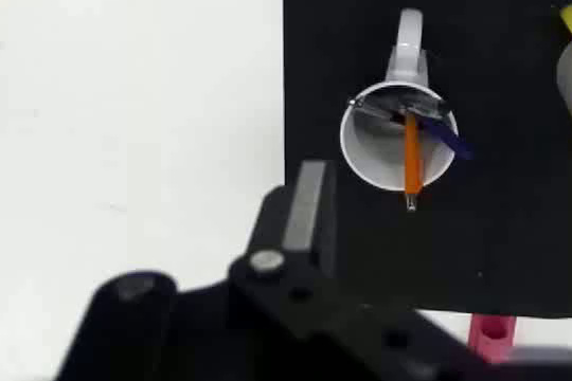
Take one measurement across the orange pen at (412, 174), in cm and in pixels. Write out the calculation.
Physical size ~ 7.8 cm
Opposite edges: (412, 211), (414, 113)
Apparent size = sqrt((414 - 412)**2 + (211 - 113)**2) = 98 px
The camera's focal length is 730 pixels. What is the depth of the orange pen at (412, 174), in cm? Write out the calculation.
Depth = focal length * physical size / apparent size = 730 * 7.8 / 98 = 58.1 cm
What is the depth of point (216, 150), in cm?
65.7
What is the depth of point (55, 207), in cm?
68.8
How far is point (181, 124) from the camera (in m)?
0.65
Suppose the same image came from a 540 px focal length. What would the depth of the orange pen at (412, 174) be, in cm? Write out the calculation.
Depth = focal length * physical size / apparent size = 540 * 7.8 / 98 = 43.0 cm
